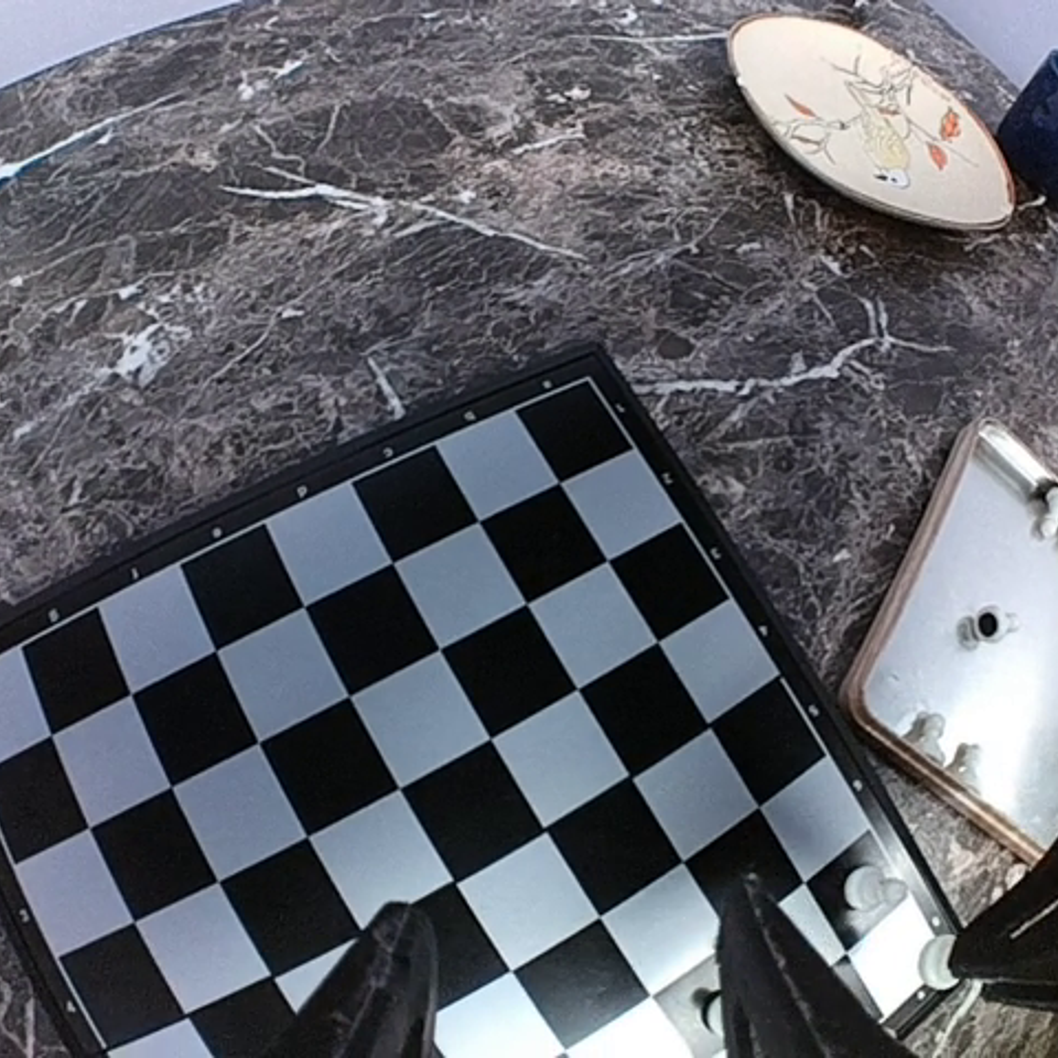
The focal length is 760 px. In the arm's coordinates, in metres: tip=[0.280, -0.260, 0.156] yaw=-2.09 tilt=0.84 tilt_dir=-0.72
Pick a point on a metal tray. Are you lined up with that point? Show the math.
Metal tray: at (1032, 695)
Where the gripper would land if lowered straight down: (483, 879)
Offset right in the picture ≈ 0.238 m
Offset up in the picture ≈ 0.055 m
Picture right, in the arm's axes = (cos(yaw), sin(yaw)) = (cos(-2.09), sin(-2.09)) = (-0.496, -0.868)
Picture up, in the arm's axes = (-sin(yaw), cos(yaw)) = (0.868, -0.496)
Move = offset right × picture right + offset up × picture up = 0.238 × (-0.496, -0.868) + 0.055 × (0.868, -0.496) = (-0.070, -0.234) m
Goal = tip + move = (0.280, -0.260) + (-0.070, -0.234) = (0.210, -0.494) m
Length of the move = √((-0.070)² + (-0.234)²) = 0.244 m
Lined up (within 0.02 m)? 0.244 ≥ 0.02, so no
